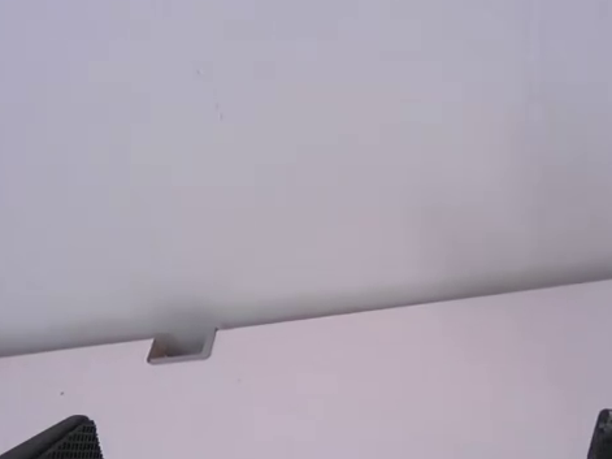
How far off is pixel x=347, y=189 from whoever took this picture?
0.394 meters.
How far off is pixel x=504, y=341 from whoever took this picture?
0.386 meters.
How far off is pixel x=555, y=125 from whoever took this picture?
0.343 meters.
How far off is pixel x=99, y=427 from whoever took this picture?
0.436 meters.
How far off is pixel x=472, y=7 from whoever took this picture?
0.304 meters.
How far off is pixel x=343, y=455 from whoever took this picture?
0.354 meters.
